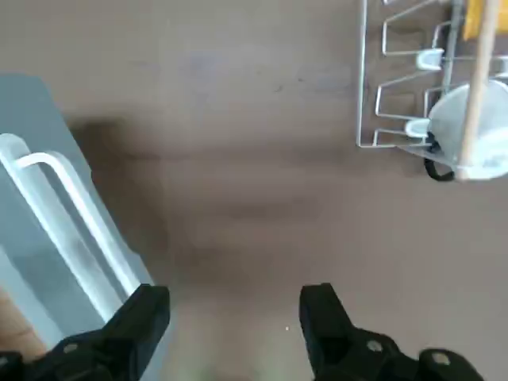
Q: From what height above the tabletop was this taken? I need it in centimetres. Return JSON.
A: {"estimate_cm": 48.7}
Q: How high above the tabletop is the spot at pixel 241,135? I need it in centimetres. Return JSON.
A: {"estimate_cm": 0.0}
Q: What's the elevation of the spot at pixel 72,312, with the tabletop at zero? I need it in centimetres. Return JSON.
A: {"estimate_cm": 28.6}
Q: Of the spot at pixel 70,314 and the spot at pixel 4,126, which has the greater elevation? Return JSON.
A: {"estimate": "spot at pixel 70,314"}
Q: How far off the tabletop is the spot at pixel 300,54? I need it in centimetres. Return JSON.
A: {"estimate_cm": 0.0}
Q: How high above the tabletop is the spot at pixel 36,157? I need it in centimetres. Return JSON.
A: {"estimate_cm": 25.7}
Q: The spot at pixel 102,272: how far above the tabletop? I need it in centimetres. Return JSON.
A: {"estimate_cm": 24.2}
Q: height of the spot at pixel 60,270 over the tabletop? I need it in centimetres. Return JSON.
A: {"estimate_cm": 27.5}
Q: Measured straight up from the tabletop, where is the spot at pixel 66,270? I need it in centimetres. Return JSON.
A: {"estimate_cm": 27.0}
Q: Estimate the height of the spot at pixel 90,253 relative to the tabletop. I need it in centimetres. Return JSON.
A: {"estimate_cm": 24.1}
